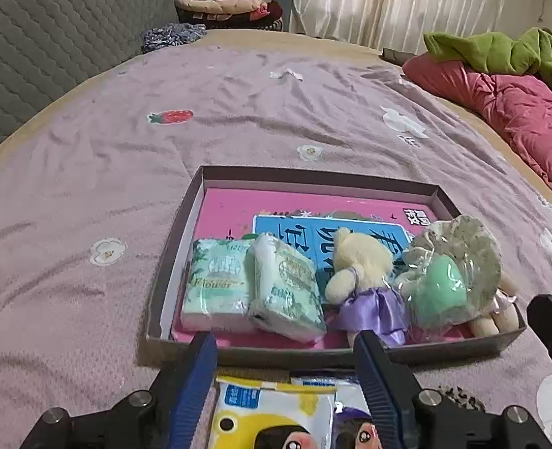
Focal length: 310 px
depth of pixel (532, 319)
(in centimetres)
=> The camera is 10.3 cm from pixel (532, 319).
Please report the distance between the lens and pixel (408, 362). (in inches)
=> 7.8 in, roughly.
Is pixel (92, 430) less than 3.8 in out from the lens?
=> yes
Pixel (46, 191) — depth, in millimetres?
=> Its depth is about 317 mm.
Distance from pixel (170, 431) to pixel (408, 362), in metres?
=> Roughly 0.192 m.
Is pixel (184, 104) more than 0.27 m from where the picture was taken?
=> yes
